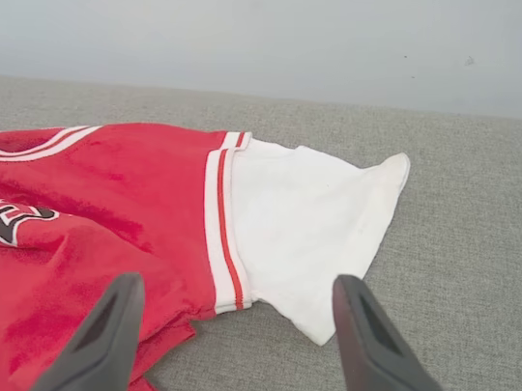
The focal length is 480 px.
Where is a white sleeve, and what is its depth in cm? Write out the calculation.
Location: (311, 203)
Opposite edges: (235, 236), (376, 250)
Span in pixels = √((376 - 235)² + (250 - 236)²) = 142 px
Actual span ≈ 7.9 cm
Depth = focal length × actual span / span in pixels = 480 × 7.9 / 142 = 26.7 cm
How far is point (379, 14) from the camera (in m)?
0.468
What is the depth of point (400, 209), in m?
0.295
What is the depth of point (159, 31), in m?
0.539
